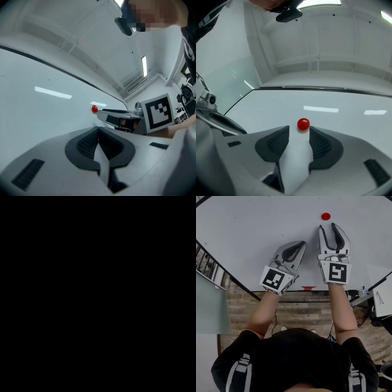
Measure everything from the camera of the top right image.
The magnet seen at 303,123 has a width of 2.9 centimetres.
